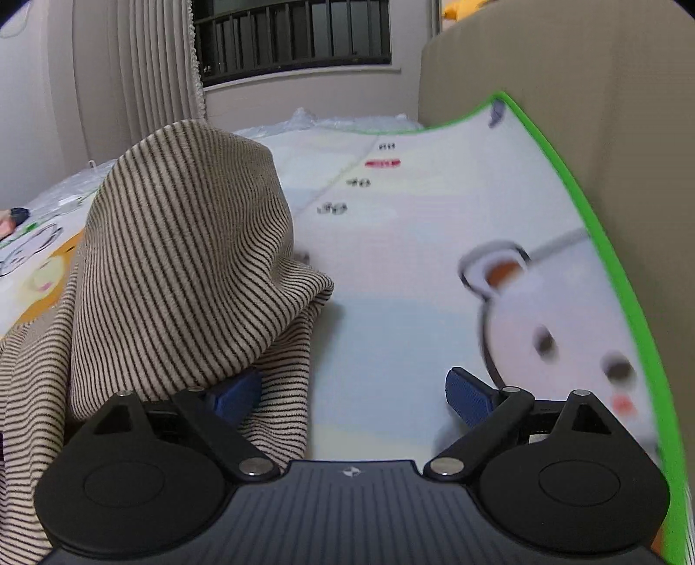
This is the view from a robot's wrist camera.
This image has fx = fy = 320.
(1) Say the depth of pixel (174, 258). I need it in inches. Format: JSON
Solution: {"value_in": 3.7}
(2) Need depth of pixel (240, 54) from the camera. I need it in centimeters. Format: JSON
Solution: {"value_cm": 165.5}
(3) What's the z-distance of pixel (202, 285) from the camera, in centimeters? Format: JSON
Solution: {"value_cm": 10.2}
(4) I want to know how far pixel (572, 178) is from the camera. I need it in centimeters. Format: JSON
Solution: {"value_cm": 23.0}
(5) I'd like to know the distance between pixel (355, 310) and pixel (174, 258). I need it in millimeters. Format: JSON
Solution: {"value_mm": 127}
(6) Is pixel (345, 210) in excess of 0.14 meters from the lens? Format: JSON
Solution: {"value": true}
